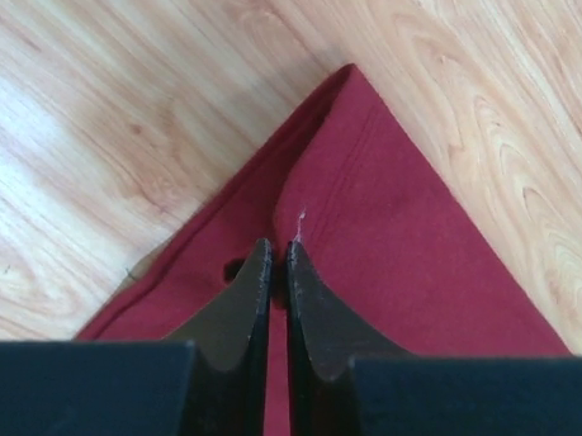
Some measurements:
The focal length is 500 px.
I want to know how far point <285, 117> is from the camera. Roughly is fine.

8 in.

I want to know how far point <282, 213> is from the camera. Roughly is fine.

8 in.

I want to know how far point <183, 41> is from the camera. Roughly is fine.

7 in.

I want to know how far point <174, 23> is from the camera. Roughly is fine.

7 in.

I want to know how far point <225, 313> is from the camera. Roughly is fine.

4 in.

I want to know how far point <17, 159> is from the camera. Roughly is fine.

7 in.

